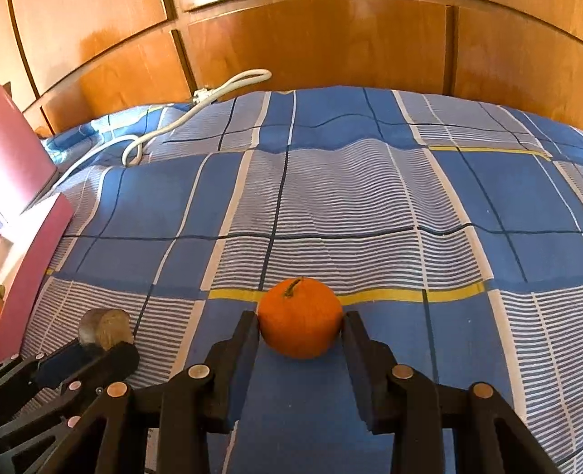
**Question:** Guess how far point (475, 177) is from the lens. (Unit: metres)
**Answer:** It's roughly 0.20 metres from the lens.

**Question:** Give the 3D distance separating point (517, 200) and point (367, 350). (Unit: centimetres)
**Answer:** Around 19 centimetres.

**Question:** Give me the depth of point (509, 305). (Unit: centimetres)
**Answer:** Point (509, 305) sits about 12 centimetres away.

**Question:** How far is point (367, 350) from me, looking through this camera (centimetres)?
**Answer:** It's roughly 9 centimetres from the lens.

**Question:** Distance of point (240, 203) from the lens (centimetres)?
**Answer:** Estimated at 21 centimetres.

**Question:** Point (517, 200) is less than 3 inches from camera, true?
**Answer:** No

